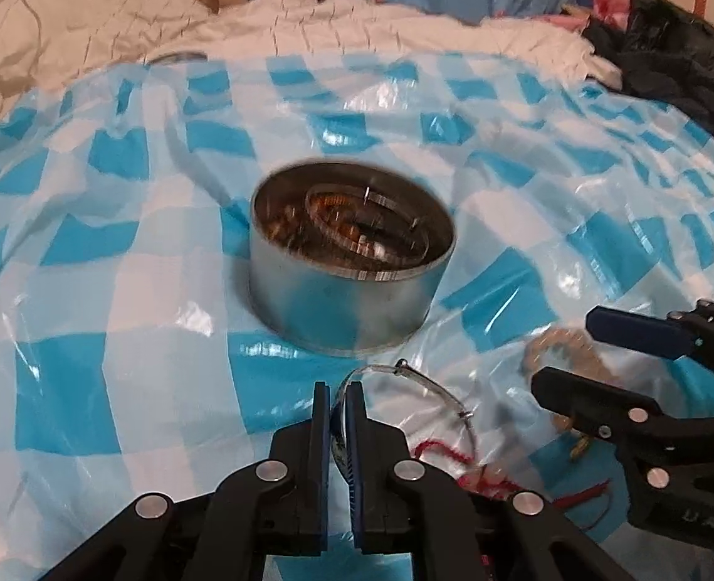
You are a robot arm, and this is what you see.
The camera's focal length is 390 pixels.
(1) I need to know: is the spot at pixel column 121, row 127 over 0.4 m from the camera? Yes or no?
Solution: no
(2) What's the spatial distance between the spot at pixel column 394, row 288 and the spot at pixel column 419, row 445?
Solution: 0.064 m
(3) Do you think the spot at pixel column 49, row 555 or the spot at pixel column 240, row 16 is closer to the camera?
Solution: the spot at pixel column 49, row 555
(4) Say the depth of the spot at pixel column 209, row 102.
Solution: 0.369 m
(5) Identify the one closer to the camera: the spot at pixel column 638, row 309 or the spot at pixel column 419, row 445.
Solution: the spot at pixel column 419, row 445
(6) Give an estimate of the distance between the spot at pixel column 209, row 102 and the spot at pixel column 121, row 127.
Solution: 0.129 m
